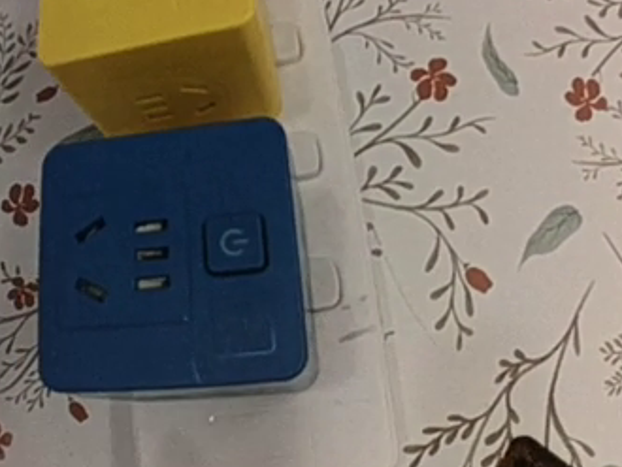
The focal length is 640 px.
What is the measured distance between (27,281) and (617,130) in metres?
0.235

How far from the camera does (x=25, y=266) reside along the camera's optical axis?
0.228 m

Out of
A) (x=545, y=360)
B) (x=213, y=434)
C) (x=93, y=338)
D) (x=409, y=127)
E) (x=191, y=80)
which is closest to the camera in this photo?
(x=93, y=338)

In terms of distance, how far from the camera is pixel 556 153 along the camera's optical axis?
0.233 metres

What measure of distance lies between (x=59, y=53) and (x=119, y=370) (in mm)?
81

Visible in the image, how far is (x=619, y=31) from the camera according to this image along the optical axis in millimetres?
245

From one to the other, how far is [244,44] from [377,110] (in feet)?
0.302

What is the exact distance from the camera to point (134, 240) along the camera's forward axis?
0.451 ft

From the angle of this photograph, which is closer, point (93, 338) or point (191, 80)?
point (93, 338)

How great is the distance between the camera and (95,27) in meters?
0.152

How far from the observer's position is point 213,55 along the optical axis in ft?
0.520

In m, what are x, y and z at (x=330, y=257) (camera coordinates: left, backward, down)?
(-0.006, -0.195, 0.007)

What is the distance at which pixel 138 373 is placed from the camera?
13.4 cm

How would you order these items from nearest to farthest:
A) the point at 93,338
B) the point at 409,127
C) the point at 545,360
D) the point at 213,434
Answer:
1. the point at 93,338
2. the point at 213,434
3. the point at 545,360
4. the point at 409,127

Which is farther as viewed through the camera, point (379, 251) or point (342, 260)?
point (379, 251)

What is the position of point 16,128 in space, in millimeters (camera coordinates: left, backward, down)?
(121, -242, -42)

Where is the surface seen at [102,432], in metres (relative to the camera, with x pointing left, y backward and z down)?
(0.071, -0.213, 0.072)

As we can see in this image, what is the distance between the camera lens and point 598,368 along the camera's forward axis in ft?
0.701

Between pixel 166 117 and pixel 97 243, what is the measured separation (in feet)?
0.189

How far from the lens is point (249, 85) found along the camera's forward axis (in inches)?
6.89

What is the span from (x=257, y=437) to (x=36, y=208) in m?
0.123

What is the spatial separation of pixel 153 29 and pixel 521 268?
15.0cm

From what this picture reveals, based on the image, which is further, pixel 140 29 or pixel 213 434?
pixel 213 434
